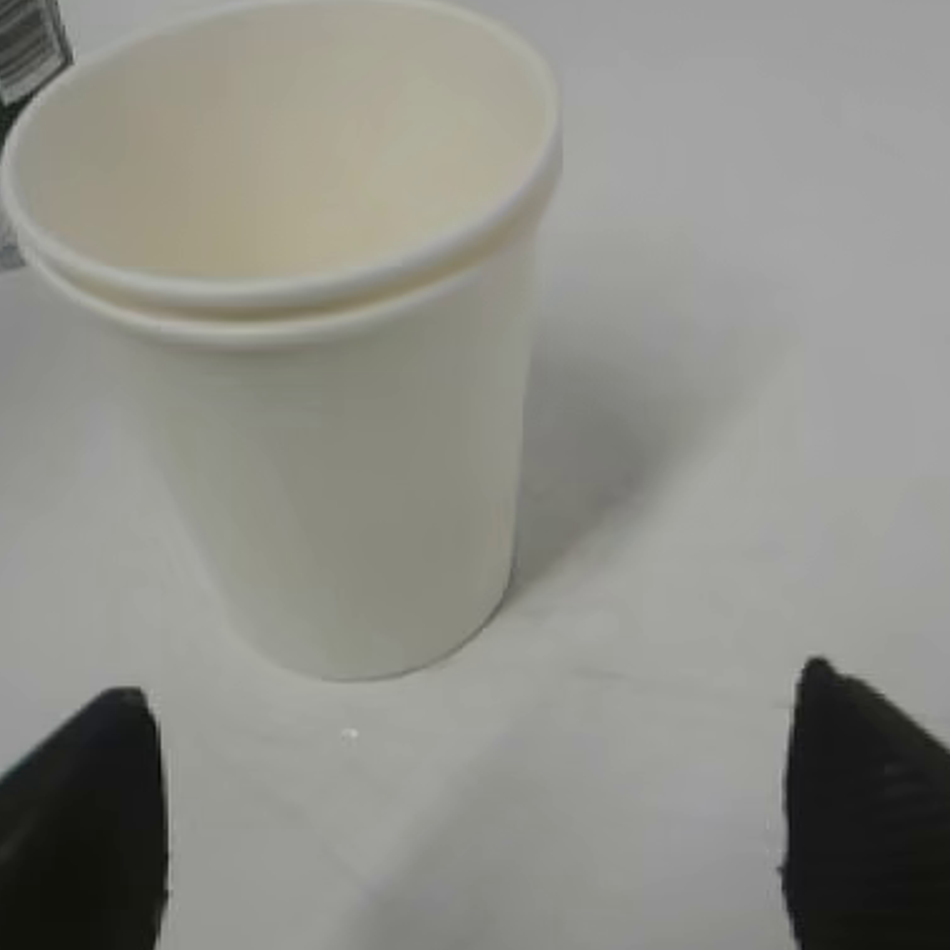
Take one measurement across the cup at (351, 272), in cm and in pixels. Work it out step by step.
True size ≈ 9.7 cm
Opposite edges: (205, 15), (512, 554)
Size in the image = √((512 - 205)² + (554 - 15)²) = 620 px
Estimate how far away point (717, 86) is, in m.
0.337
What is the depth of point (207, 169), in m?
0.191
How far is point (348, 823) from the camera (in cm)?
18.9
